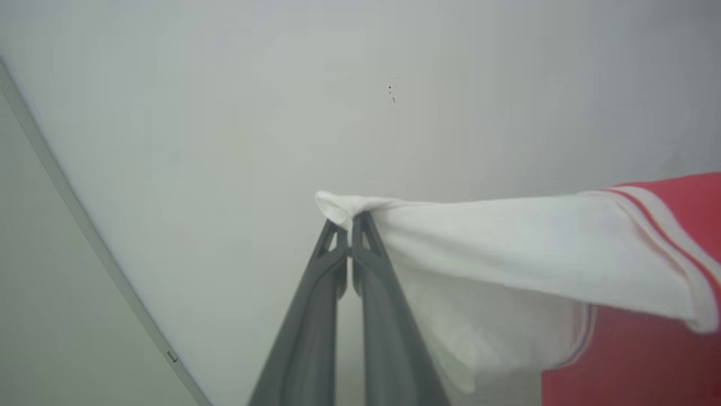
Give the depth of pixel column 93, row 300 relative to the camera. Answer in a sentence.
Relative to the camera, pixel column 93, row 300 sits at a depth of 56.7 centimeters.
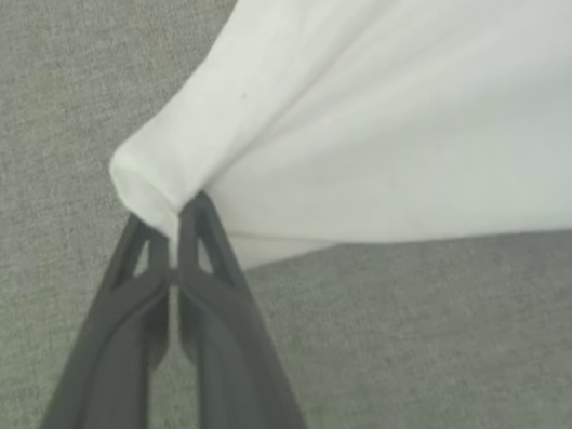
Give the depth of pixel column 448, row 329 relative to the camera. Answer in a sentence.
Relative to the camera, pixel column 448, row 329 sits at a depth of 16.2 centimeters.
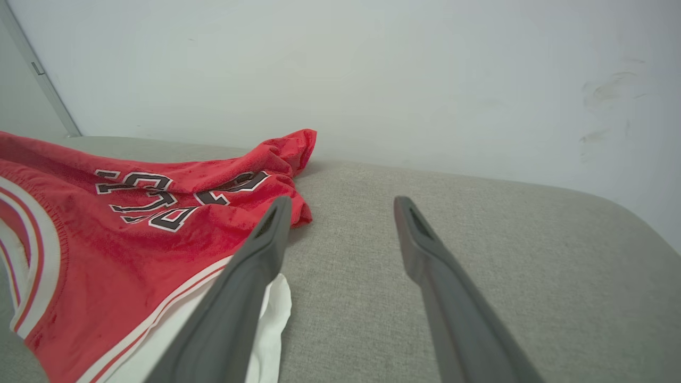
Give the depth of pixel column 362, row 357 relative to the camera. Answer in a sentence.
Relative to the camera, pixel column 362, row 357 sits at a depth of 18.5 centimeters.
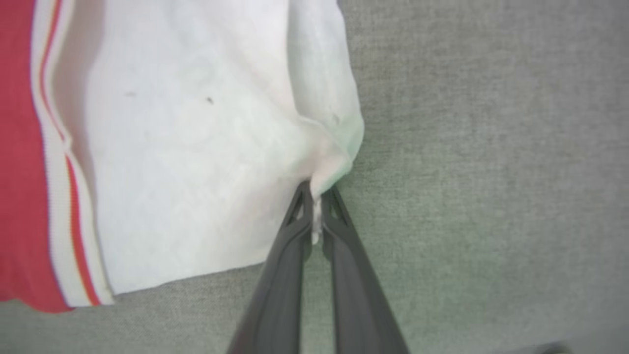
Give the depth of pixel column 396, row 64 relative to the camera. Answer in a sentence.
Relative to the camera, pixel column 396, row 64 sits at a depth of 8.5 centimeters.
